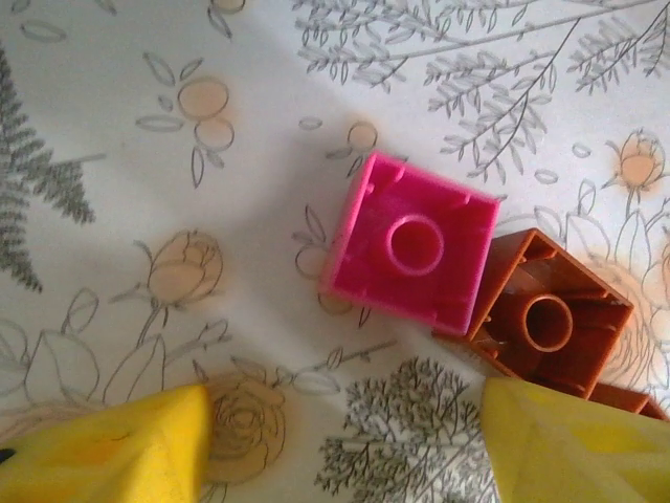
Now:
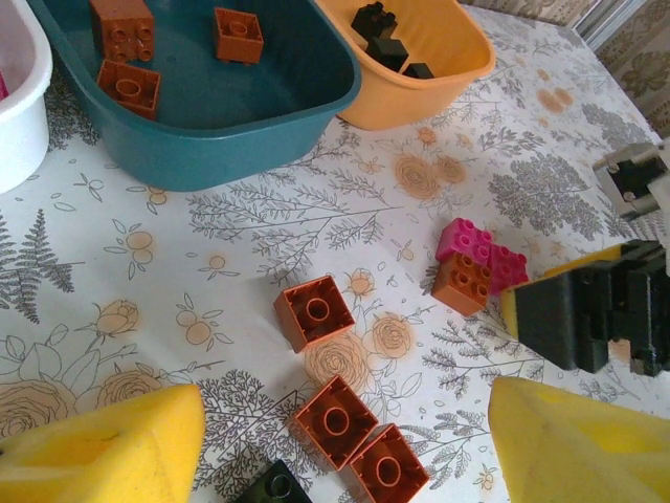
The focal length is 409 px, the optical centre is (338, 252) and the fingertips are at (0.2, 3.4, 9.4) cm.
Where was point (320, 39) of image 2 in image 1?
out of view
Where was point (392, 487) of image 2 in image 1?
out of view
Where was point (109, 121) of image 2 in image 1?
out of view
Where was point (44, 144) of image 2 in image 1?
out of view
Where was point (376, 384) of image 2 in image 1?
[667, 369]
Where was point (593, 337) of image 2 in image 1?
out of view
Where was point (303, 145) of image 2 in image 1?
out of view
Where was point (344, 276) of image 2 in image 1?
[609, 150]
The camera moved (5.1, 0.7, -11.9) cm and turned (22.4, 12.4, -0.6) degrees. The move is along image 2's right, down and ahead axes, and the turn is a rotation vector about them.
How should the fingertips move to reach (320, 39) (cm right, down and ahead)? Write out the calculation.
Match in image 1: out of view, so can't triangulate
Depth ~ 27.6 cm
Right of the camera = (x - centre x) * depth / focal length = (320 - 338) * 27.6 / 409 = -1.2 cm
Down from the camera = (y - centre y) * depth / focal length = (39 - 252) * 27.6 / 409 = -14.4 cm
Offset = (right, down, depth) - fingertips = (-1.2, -14.4, 27.6) - (0.2, 3.4, 9.4) = (-1.4, -17.8, 18.2) cm
Between the fingers? no
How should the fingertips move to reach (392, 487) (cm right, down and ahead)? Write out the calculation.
Match in image 1: out of view, so can't triangulate
Depth ~ 19.3 cm
Right of the camera = (x - centre x) * depth / focal length = (392 - 338) * 19.3 / 409 = 2.5 cm
Down from the camera = (y - centre y) * depth / focal length = (487 - 252) * 19.3 / 409 = 11.1 cm
Offset = (right, down, depth) - fingertips = (2.5, 11.1, 19.3) - (0.2, 3.4, 9.4) = (2.3, 7.7, 9.9) cm
Between the fingers? no
